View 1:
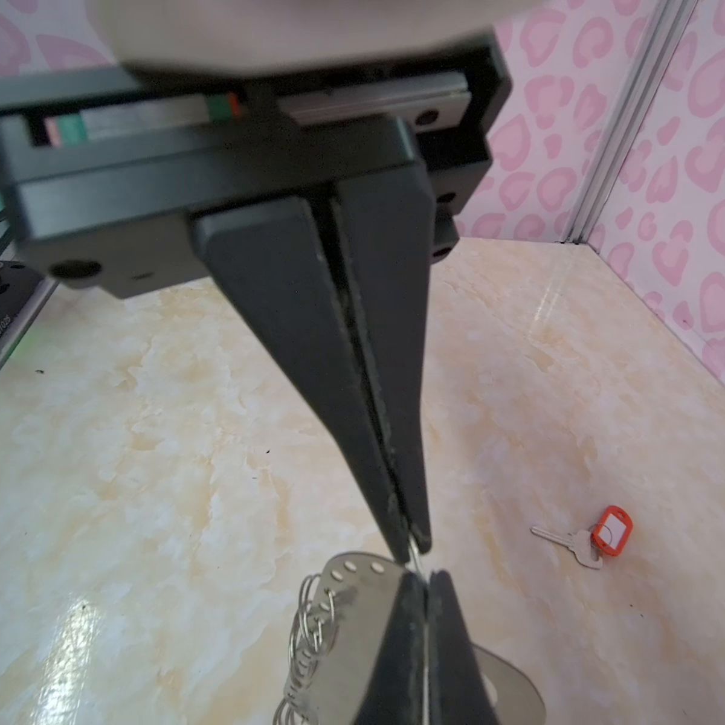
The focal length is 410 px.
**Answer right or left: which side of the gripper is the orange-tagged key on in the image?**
right

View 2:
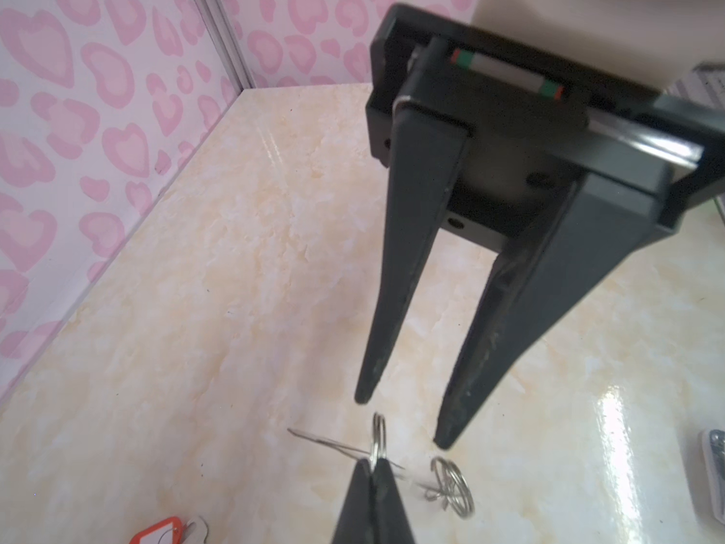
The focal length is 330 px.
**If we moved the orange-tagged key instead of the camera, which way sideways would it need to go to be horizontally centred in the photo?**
right

